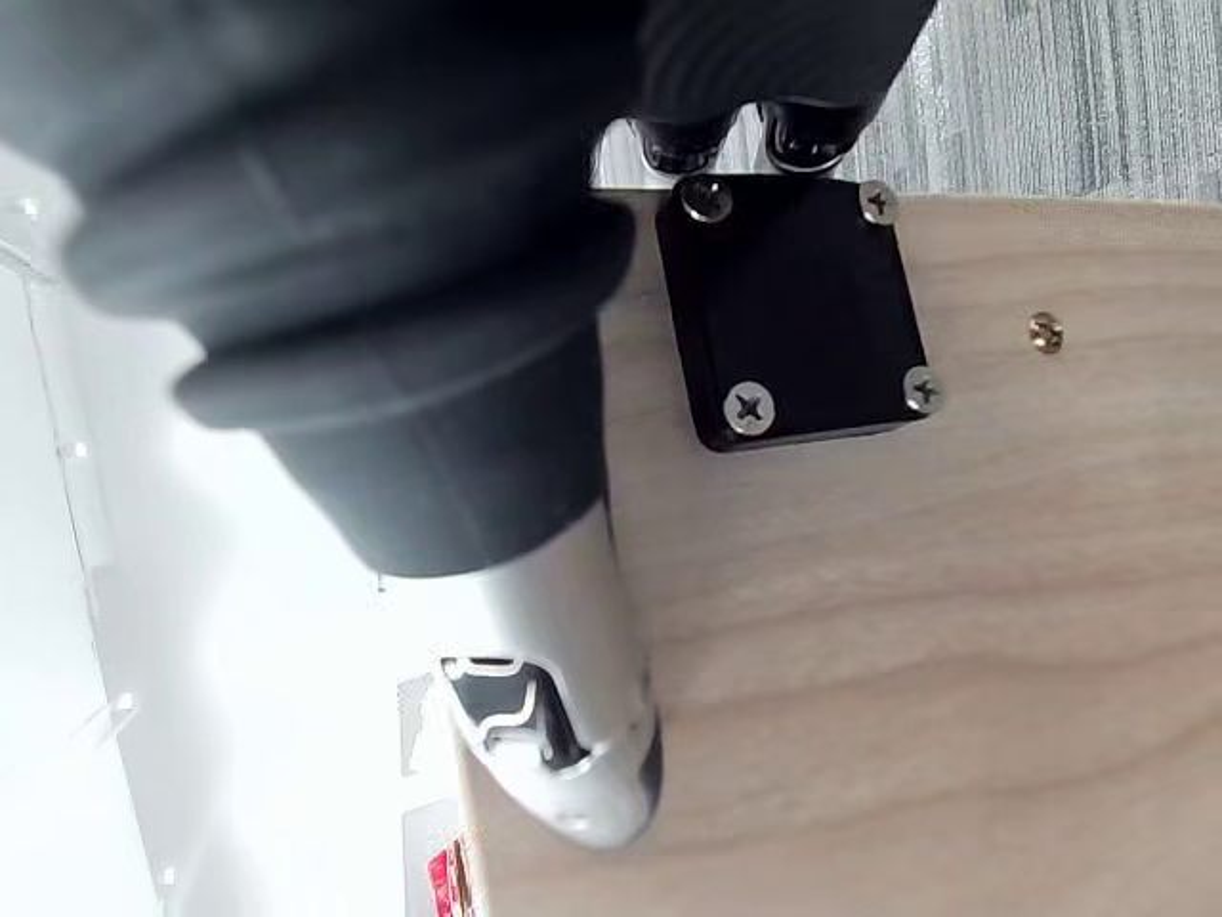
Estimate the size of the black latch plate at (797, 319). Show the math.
Physical span ~ 5.1 cm
Edges: (771, 174), (819, 437)
Span in pixels = sqrt((819 - 771)**2 + (437 - 174)**2) = 267 px
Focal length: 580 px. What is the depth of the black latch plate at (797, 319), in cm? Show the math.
Depth = focal length * physical span / span in pixels = 580 * 5.1 / 267 = 11.1 cm
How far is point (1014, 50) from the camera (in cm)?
72.7
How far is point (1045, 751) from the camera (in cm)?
11.5
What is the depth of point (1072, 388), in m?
0.126
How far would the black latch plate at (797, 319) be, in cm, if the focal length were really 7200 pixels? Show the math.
Depth = focal length * physical span / span in pixels = 7200 * 5.1 / 267 = 137.5 cm
